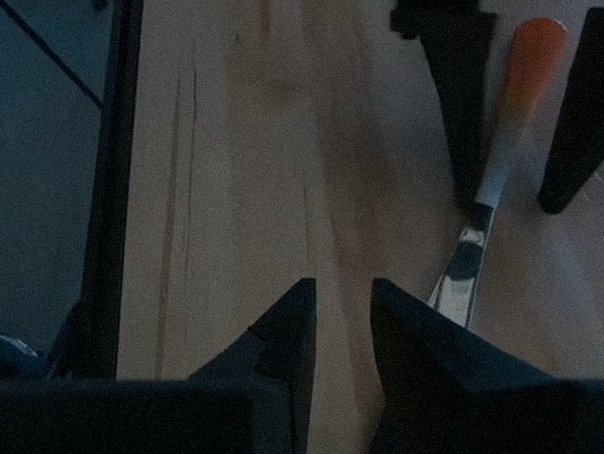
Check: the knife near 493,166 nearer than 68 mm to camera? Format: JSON {"result": false}
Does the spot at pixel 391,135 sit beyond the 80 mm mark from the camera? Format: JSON {"result": true}
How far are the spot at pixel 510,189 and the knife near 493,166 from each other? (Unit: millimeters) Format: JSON {"result_mm": 12}
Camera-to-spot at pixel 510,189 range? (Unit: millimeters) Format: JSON {"result_mm": 164}
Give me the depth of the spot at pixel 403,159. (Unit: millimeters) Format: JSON {"result_mm": 178}
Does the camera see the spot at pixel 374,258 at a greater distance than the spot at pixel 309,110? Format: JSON {"result": false}
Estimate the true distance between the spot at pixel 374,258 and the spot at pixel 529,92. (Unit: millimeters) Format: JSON {"result_mm": 101}
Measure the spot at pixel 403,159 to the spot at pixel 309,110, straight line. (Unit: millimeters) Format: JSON {"result_mm": 53}
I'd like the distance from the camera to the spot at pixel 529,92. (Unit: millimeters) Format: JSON {"result_mm": 176}
